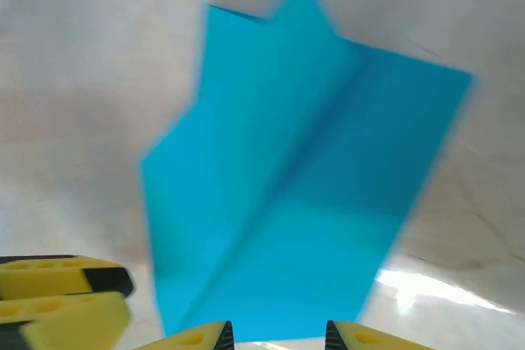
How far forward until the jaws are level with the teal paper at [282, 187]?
5.3 centimetres or so.

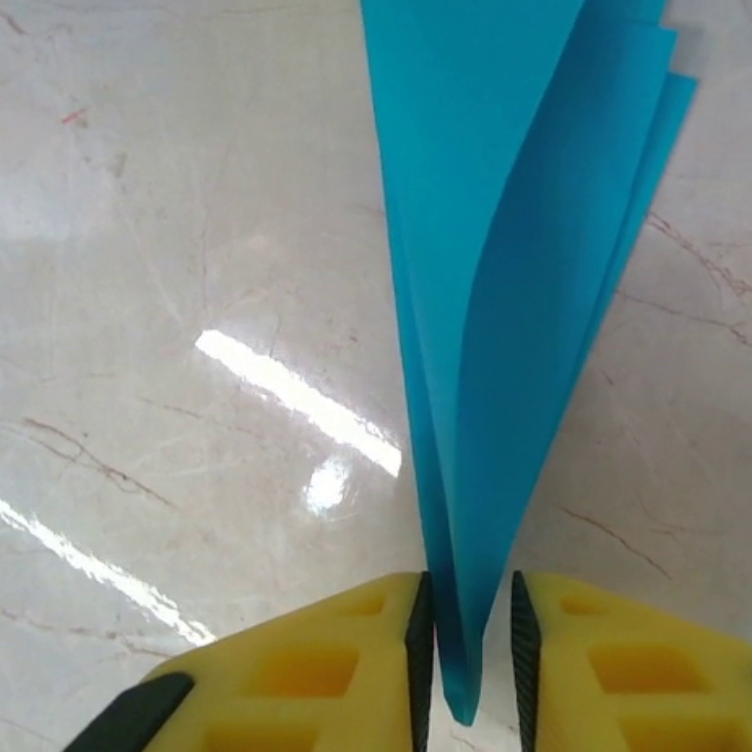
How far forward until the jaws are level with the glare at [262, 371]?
2.5 centimetres or so.

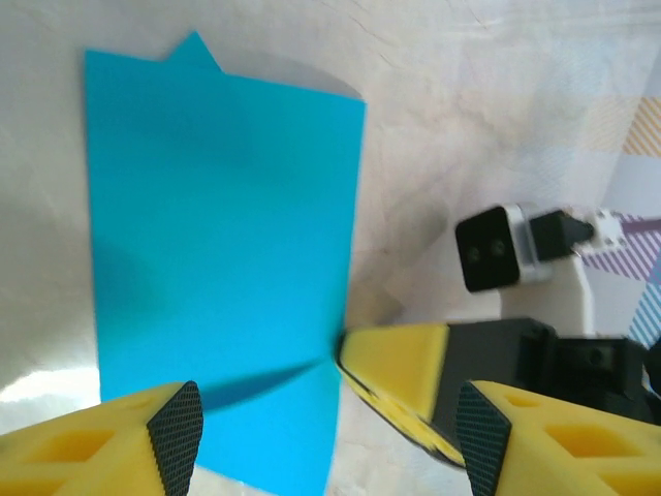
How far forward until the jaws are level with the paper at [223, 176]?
4.6 centimetres or so.

